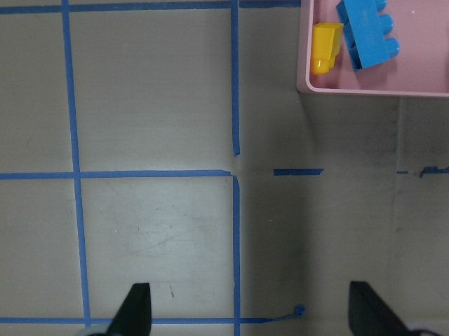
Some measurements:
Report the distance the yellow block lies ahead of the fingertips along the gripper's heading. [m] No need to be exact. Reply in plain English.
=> That'd be 0.25 m.
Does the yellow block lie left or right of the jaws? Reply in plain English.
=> Pretty sure it's right.
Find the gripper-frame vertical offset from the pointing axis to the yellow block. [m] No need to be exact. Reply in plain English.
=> Target offset 0.20 m up.
